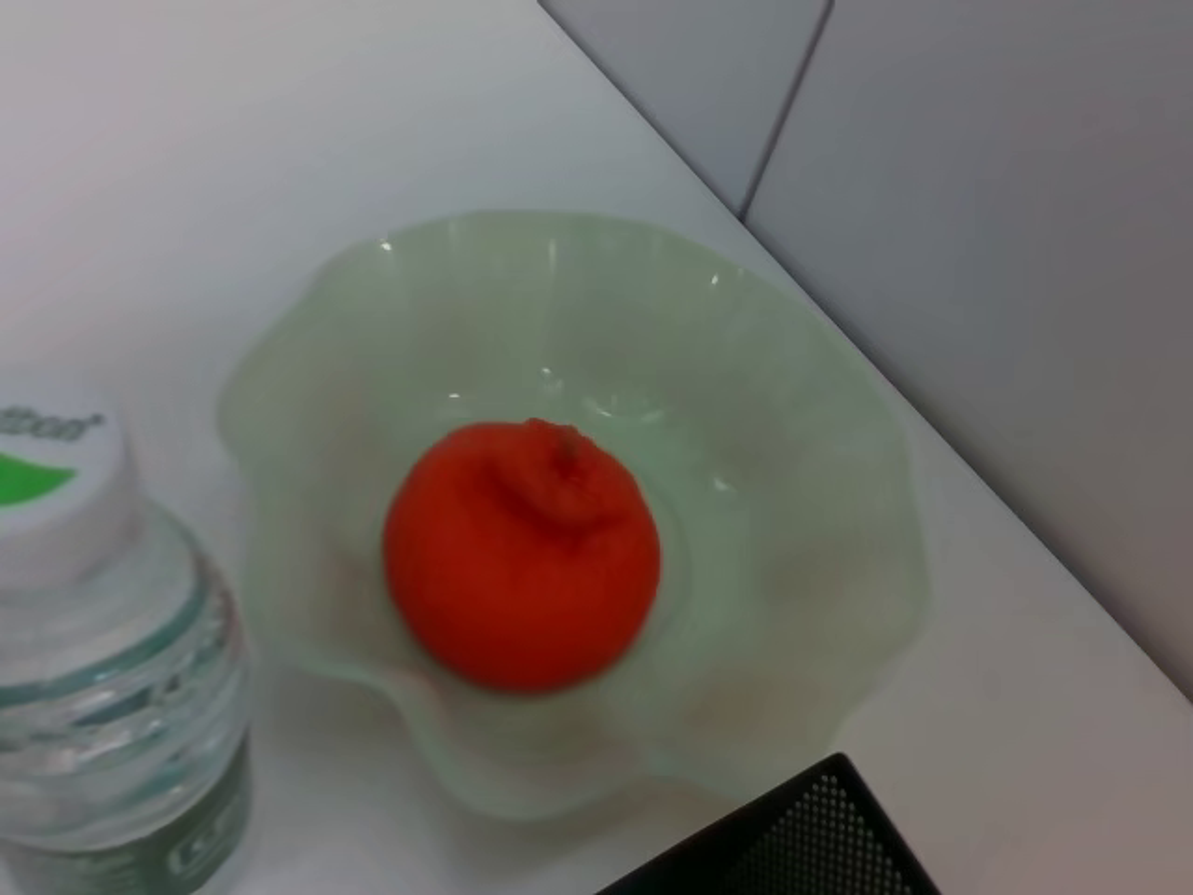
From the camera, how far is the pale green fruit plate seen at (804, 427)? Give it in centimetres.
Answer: 41.0
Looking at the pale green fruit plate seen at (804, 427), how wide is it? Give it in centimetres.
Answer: 22.1
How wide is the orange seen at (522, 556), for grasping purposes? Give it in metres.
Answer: 0.085
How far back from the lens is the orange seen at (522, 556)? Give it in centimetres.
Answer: 32.6
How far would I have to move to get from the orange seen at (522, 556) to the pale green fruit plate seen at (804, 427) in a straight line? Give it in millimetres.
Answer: 134
